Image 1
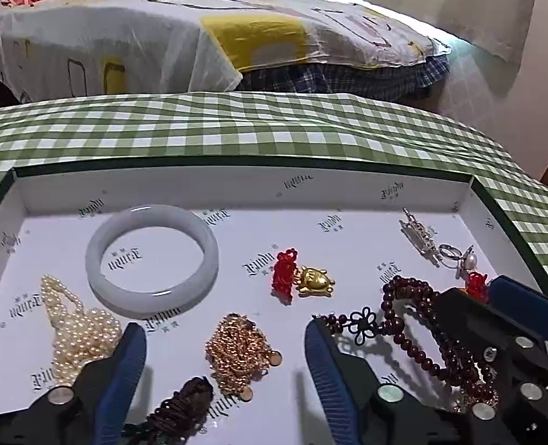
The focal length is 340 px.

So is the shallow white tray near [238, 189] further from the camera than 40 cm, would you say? Nope
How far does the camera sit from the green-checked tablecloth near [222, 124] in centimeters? 29.4
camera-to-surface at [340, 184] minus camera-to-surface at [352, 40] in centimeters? -46.6
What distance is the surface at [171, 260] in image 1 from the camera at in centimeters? 17.0
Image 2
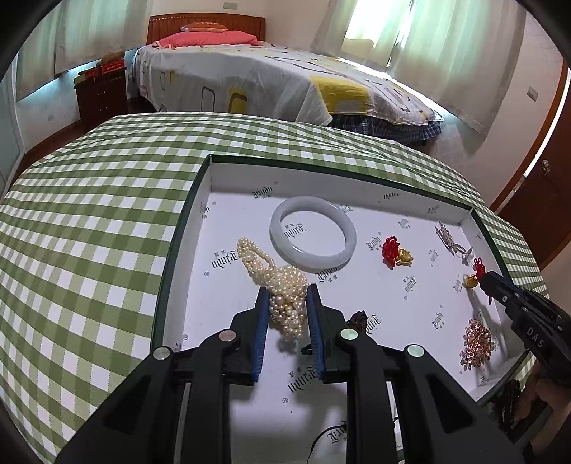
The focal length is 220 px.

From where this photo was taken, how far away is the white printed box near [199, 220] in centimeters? 15.5
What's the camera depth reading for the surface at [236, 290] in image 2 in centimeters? 13.4
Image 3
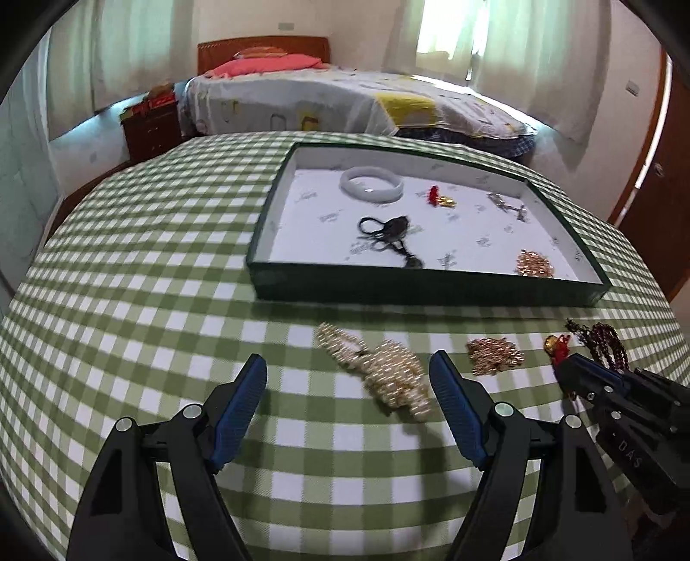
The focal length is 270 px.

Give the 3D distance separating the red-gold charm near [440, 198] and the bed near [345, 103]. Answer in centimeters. 43.8
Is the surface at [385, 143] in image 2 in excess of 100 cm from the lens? Nope
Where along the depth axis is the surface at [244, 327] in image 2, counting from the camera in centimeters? 8.3
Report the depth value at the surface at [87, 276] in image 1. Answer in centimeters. 14.8
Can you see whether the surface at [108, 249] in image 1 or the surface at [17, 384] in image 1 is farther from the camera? surface at [108, 249] in image 1
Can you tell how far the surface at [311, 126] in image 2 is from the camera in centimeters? 35.6
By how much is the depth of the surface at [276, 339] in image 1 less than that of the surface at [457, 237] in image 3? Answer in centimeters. 8.5
